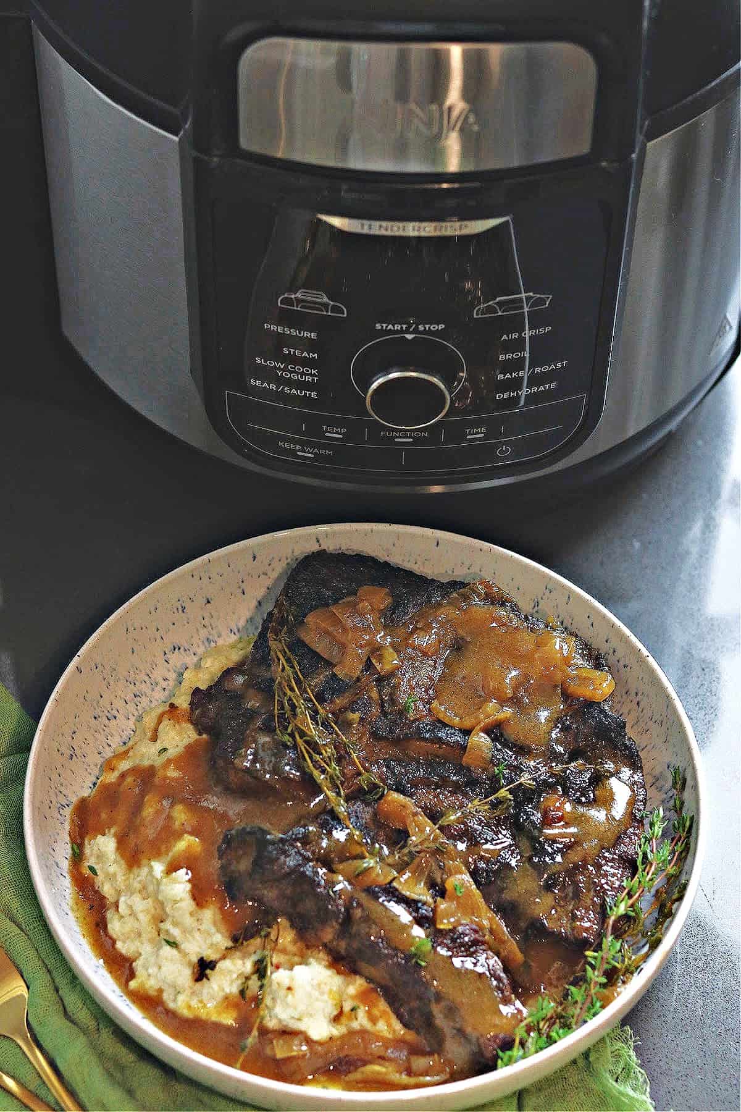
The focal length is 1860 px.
Prompt: What is the distance between the camera and the control dial at <408, 378>?
1. 1139 mm
2. 518 mm
3. 768 mm
Response: 3.

Prompt: Is the point at <104, 108> or is the point at <21, 346> the farther one from the camera?
1. the point at <104, 108>
2. the point at <21, 346>
Response: 2.

Prompt: Depth to the control panel at <408, 340>, please.
1. 296 mm
2. 758 mm
3. 185 mm
4. 474 mm
Response: 2.

Prompt: Has the point at <703, 291> got more than 480 mm of space between it and the camera?
1. No
2. Yes
Response: 2.

